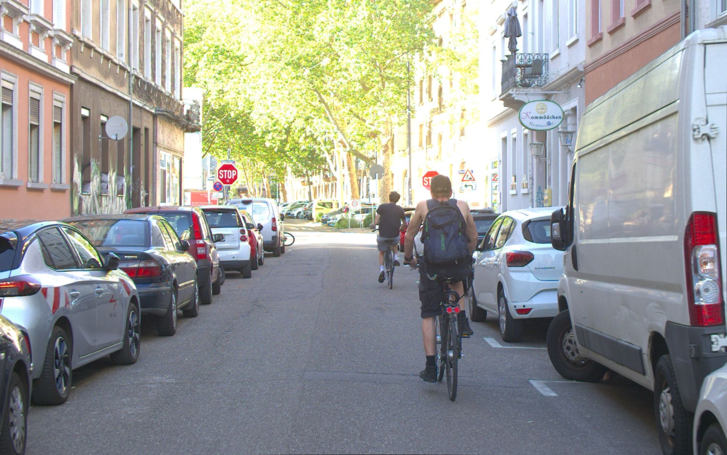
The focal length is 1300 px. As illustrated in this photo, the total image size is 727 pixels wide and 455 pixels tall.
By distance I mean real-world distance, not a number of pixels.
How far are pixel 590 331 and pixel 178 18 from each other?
3718 cm

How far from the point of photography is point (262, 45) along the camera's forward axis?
2989 inches

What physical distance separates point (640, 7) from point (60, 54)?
12098 mm

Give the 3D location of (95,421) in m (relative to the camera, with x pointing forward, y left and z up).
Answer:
(9.36, 1.91, -1.42)

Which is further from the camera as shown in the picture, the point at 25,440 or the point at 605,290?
the point at 605,290

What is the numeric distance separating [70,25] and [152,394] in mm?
20051

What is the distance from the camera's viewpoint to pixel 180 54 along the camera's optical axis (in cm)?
4720

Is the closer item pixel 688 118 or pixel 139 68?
pixel 688 118

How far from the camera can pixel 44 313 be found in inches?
380

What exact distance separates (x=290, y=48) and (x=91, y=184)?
45764mm

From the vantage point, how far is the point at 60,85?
91.3 ft

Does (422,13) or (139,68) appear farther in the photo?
(422,13)

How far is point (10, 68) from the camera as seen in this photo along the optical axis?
2363 centimetres

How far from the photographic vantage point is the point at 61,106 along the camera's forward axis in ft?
91.1

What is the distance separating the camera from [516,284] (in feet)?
47.7

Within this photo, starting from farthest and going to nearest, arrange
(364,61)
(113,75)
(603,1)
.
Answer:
(364,61), (113,75), (603,1)

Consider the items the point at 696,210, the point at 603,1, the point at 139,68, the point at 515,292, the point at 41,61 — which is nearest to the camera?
the point at 696,210

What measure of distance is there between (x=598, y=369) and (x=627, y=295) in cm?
276

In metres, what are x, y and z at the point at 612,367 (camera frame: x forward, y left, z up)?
(10.07, -1.95, -1.12)

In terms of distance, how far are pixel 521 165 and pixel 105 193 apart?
16001 millimetres

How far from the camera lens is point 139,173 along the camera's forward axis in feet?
124

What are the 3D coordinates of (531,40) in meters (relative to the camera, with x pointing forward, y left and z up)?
(41.07, -5.38, 5.72)

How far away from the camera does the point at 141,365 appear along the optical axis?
12464mm
